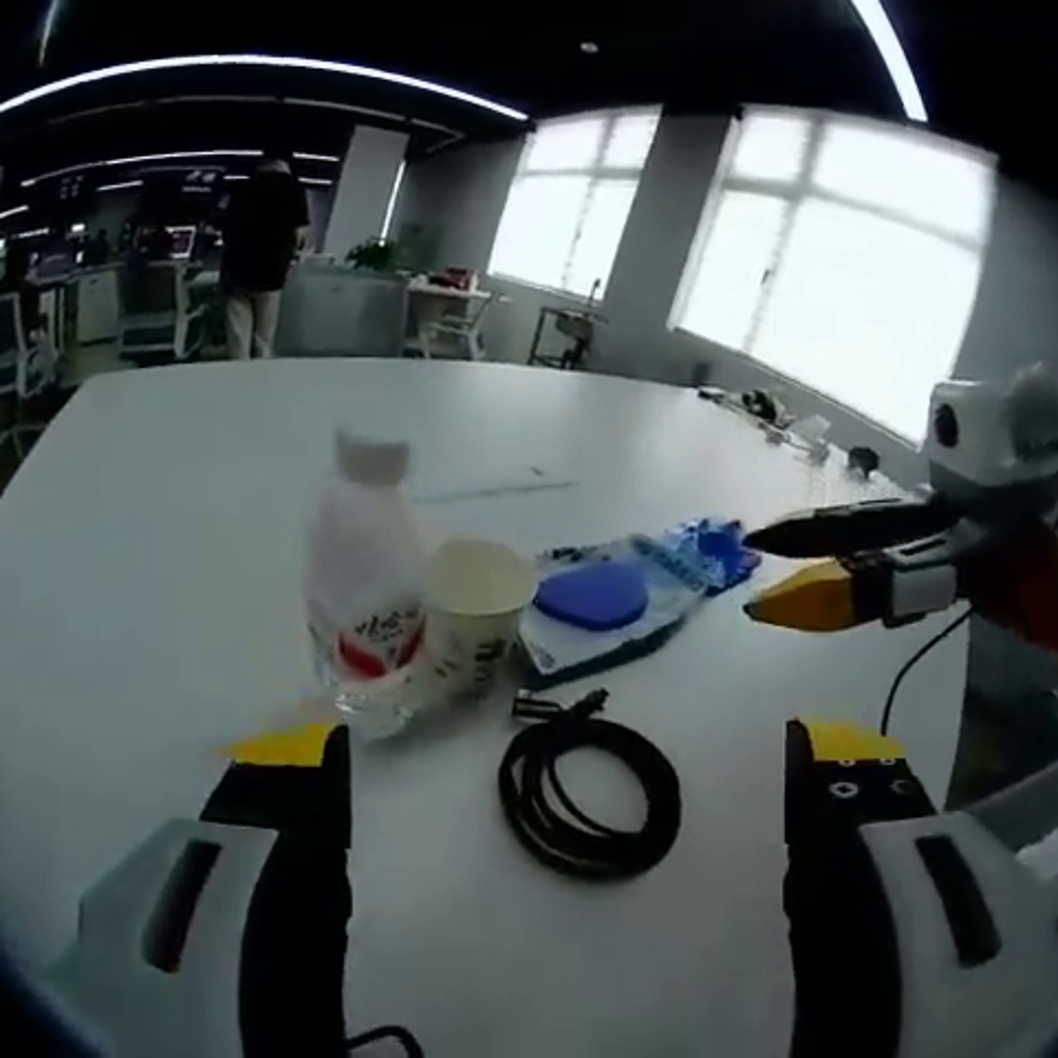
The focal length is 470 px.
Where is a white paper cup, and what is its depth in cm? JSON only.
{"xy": [481, 583], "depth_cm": 27.1}
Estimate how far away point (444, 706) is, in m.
0.265
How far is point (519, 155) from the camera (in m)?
3.592
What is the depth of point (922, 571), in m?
0.156
